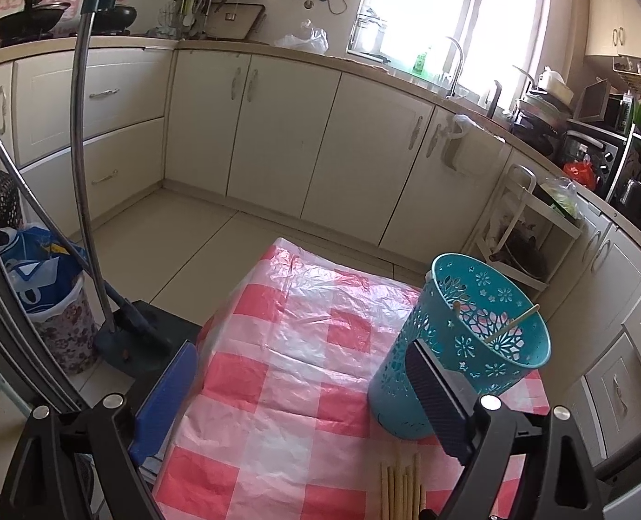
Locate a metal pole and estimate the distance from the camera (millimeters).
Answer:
(78, 148), 249 millimeters

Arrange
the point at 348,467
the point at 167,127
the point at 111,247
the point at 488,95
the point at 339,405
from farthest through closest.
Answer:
the point at 488,95 → the point at 167,127 → the point at 111,247 → the point at 339,405 → the point at 348,467

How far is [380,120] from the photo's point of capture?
97.8cm

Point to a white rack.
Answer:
(529, 242)

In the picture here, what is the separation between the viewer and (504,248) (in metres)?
0.965

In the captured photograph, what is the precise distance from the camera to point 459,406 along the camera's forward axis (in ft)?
0.234

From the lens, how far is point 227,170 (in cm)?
120.1

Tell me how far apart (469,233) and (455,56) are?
1.049 meters

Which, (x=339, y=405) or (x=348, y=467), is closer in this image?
(x=348, y=467)

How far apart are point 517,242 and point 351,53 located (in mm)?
1267

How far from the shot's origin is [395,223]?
1.201 m

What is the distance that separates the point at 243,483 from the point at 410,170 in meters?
1.120

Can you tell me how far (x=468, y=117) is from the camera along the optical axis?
0.819 metres

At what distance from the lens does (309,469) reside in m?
0.197

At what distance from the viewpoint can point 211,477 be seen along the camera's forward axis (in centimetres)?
16.4

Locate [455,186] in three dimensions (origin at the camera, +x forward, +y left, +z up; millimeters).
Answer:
(1052, -555, 297)

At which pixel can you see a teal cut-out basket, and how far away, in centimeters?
(464, 348), 16.7 centimeters

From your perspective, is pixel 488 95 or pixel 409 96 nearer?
pixel 409 96

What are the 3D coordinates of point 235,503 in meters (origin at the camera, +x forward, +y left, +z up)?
(0.152, 0.061, -0.188)

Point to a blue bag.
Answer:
[45, 283]

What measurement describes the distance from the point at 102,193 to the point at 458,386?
123.6cm
